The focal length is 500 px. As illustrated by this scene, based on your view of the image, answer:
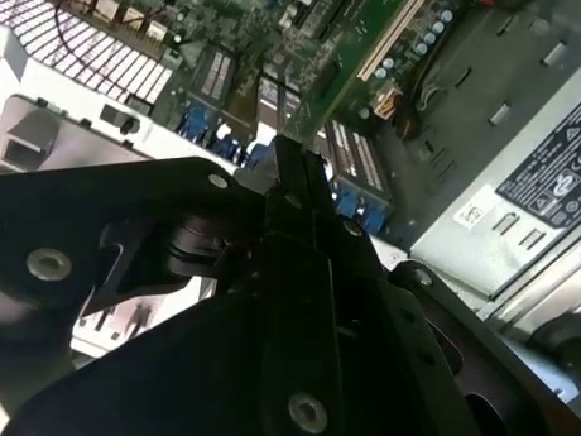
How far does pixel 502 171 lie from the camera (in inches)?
10.45

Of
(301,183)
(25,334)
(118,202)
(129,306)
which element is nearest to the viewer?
(25,334)

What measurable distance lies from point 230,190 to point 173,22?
0.936 ft

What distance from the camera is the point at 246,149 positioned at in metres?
0.294

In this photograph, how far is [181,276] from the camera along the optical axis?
0.110 metres

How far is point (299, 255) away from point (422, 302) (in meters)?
0.038

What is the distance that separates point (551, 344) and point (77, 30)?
0.549 meters

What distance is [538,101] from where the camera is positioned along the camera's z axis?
0.824 ft

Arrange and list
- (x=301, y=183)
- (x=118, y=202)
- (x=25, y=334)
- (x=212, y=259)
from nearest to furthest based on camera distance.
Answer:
(x=25, y=334)
(x=118, y=202)
(x=212, y=259)
(x=301, y=183)

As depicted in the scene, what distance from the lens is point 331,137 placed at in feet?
1.181

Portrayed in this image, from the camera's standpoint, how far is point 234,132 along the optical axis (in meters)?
0.290

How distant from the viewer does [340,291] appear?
112mm

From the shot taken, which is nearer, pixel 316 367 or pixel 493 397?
pixel 316 367

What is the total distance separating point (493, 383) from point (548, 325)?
1.691ft

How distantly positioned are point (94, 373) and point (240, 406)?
20 mm

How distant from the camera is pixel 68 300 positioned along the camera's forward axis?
0.070 m

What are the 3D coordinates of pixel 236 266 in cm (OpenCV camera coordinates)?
(-1.3, 1.1, 11.9)

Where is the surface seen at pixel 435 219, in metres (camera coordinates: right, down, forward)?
(0.080, 0.000, 0.284)

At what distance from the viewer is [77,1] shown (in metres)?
0.320

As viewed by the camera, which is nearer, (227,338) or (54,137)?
(227,338)

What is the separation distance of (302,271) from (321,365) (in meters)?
0.023

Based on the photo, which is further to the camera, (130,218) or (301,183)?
(301,183)

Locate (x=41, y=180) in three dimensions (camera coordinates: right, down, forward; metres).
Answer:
(-0.045, -0.007, 0.086)
